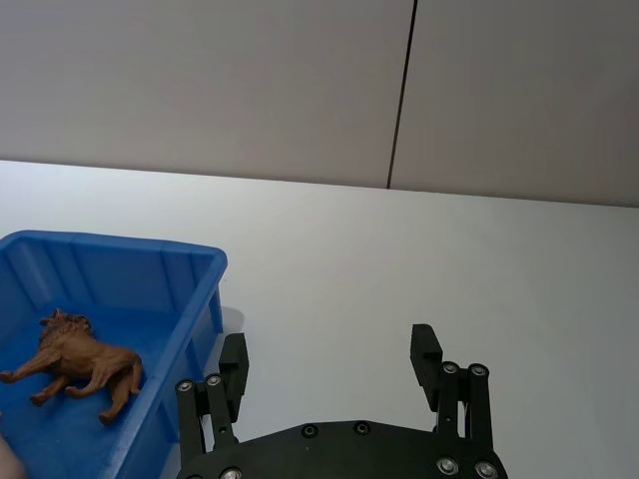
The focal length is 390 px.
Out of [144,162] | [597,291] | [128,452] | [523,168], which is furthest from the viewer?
[144,162]

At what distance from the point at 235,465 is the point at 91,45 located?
0.561 metres

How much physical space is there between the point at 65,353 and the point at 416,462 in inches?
10.58

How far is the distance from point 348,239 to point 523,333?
0.199 meters

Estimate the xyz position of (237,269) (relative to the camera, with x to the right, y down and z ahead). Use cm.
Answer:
(-8.4, 3.1, 40.6)

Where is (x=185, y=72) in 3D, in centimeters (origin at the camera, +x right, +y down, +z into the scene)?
(-17.0, -21.4, 49.9)

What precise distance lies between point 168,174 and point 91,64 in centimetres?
16.6

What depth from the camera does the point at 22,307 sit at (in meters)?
0.321

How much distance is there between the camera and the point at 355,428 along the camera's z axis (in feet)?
0.368

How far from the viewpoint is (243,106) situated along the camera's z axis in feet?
1.690

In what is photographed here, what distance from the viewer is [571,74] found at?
442 millimetres

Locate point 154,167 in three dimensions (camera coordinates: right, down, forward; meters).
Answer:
(-0.244, -0.108, 0.580)

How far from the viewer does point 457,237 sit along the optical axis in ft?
1.511

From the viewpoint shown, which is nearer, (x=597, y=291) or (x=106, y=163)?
(x=597, y=291)

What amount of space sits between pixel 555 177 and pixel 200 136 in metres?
0.483

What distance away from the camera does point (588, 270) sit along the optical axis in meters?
0.419

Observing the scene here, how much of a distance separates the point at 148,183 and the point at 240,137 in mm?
141

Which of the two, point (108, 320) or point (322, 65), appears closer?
point (108, 320)

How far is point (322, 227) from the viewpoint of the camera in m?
0.470

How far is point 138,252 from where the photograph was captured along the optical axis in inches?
12.31

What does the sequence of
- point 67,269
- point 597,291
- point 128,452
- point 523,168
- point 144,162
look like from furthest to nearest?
point 144,162, point 523,168, point 597,291, point 67,269, point 128,452

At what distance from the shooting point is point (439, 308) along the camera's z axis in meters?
0.371

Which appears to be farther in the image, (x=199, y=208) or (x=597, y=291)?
(x=199, y=208)
